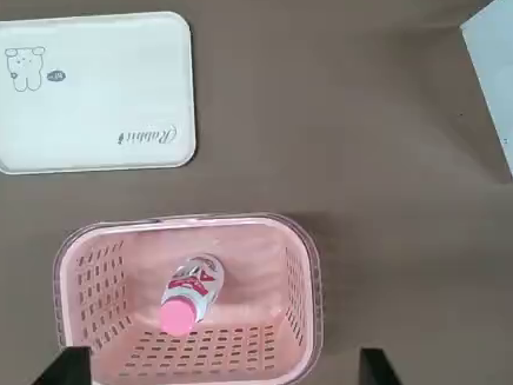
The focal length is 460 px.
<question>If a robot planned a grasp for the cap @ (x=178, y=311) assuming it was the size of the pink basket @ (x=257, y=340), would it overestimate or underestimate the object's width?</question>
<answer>overestimate</answer>
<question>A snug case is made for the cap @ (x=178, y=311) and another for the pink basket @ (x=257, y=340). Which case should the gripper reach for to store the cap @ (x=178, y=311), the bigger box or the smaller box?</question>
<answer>the smaller box</answer>
